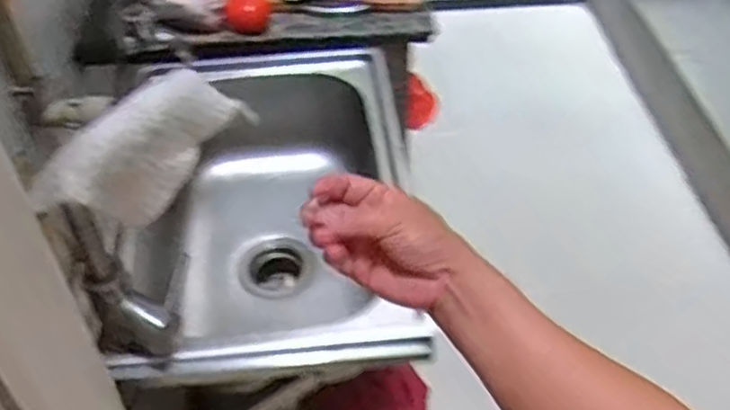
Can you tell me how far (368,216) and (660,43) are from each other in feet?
6.223

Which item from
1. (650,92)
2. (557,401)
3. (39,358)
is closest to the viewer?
(557,401)

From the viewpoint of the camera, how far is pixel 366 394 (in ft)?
4.794

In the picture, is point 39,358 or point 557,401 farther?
point 39,358

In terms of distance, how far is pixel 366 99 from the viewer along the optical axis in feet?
3.379

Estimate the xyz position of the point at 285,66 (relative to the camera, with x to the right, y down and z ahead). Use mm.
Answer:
(-123, -214, 1105)

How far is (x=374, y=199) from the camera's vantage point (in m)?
0.517

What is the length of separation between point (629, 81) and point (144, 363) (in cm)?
192.8

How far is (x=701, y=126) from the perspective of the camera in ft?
6.225

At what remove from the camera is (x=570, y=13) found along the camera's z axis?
2493mm

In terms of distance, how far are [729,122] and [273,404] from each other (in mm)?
1290

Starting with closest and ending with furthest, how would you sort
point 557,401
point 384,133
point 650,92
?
point 557,401 → point 384,133 → point 650,92

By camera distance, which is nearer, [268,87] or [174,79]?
[174,79]

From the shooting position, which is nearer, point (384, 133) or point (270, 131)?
point (384, 133)

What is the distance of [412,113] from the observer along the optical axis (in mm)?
1370

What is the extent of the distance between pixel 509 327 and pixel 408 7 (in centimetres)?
77.9

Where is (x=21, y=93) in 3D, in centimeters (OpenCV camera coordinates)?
(-32.3, -10.5, 67.3)

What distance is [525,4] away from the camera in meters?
2.632

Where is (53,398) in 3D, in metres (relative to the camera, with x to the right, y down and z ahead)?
(-0.260, 0.161, 0.597)

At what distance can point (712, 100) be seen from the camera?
184.3cm

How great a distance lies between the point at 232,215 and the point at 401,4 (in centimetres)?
43.5

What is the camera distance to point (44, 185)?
0.593 meters

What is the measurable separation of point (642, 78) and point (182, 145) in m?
1.859
